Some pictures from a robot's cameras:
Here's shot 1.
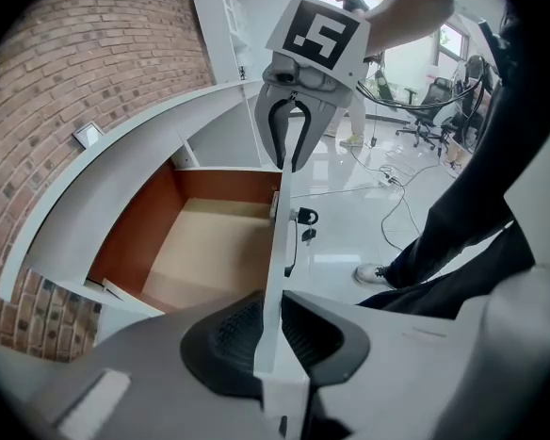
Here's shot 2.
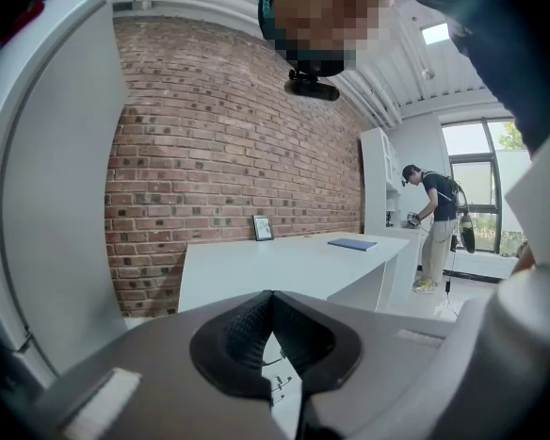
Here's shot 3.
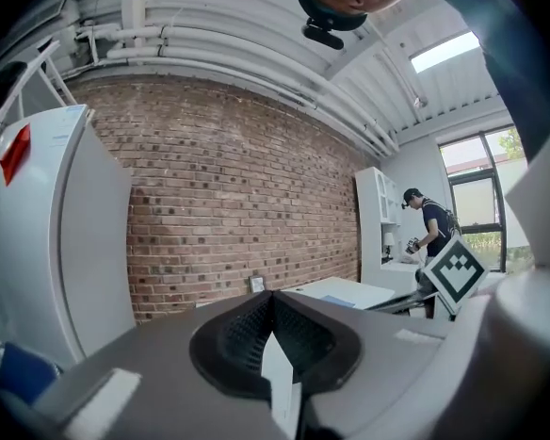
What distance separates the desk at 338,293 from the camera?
86.8 cm.
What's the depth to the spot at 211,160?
85.5 cm.
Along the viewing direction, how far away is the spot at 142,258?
60.1 cm.
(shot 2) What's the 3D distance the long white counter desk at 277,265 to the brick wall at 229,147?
65.9 cm.
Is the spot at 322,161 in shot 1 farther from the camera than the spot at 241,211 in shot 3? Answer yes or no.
Yes.
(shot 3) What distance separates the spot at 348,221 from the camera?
151.8 cm.
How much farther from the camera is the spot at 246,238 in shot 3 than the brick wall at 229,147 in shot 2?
22.1 cm.
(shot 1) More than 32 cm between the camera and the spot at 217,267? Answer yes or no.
No.
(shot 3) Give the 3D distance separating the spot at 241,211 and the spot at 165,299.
73.4 cm.
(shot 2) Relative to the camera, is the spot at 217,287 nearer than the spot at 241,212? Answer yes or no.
Yes.
